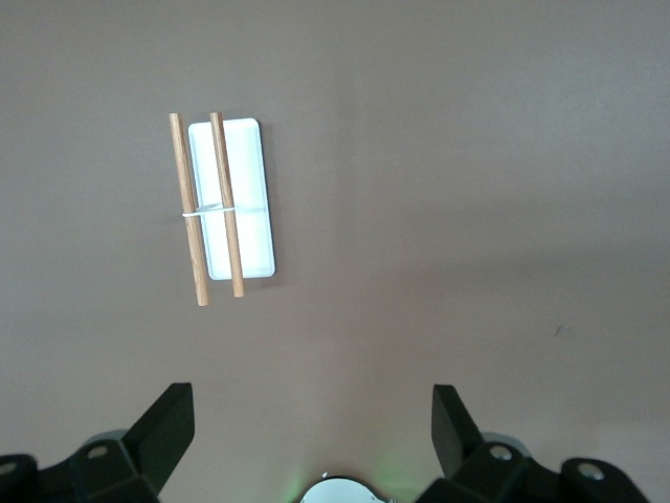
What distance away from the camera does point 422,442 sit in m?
0.701

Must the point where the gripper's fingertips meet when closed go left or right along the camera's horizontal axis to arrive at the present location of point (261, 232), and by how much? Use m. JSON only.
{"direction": "left", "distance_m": 0.110}

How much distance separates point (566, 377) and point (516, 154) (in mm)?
375

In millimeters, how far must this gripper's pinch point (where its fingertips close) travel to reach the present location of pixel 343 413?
571

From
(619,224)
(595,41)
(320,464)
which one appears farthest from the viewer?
(320,464)

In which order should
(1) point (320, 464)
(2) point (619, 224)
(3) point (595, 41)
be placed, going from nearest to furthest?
(3) point (595, 41) < (2) point (619, 224) < (1) point (320, 464)

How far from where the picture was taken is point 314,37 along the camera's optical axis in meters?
0.576

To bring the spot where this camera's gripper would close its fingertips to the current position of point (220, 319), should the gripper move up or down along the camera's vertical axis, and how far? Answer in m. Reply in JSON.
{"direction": "down", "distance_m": 0.042}

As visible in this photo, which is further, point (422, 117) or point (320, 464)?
point (320, 464)

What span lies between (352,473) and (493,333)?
13.84 inches

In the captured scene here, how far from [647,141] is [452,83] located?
297mm

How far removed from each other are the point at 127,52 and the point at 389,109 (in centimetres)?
39.5

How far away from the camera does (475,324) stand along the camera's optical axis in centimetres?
65.3

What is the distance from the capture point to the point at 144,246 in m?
0.650

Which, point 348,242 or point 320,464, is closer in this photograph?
point 348,242

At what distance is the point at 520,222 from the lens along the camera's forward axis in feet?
2.022

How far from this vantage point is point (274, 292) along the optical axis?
0.657 meters

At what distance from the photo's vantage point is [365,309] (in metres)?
0.655

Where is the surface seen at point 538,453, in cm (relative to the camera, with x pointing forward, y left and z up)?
(69.5, -34.6, -34.1)

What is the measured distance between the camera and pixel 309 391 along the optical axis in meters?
0.690

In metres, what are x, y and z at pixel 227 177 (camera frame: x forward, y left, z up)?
(0.519, 0.142, 0.100)

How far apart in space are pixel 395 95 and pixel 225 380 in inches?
21.04

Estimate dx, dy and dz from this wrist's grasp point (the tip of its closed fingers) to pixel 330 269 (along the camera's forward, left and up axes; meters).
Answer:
(0.480, 0.002, 0.040)

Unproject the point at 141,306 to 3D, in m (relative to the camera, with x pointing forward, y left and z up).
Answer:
(0.671, 0.327, -0.084)

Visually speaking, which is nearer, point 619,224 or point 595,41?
point 595,41

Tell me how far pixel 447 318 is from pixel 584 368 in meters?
0.244

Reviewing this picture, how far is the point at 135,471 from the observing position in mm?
96
